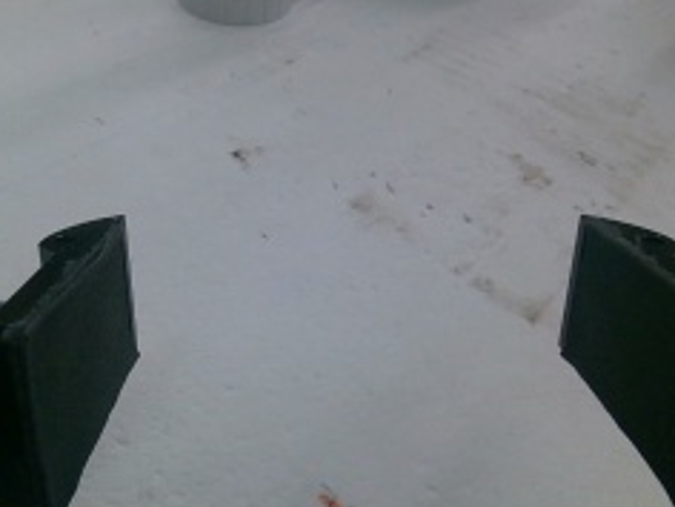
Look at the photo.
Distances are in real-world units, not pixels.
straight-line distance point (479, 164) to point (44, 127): 0.17 meters
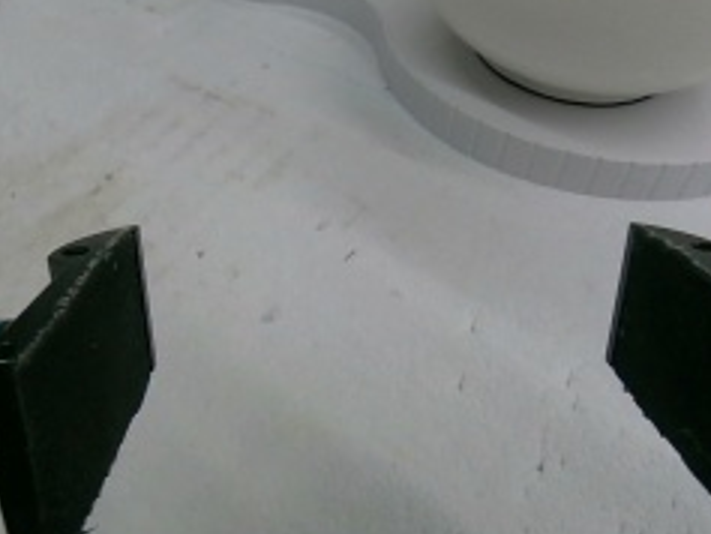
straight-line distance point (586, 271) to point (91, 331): 0.15 meters
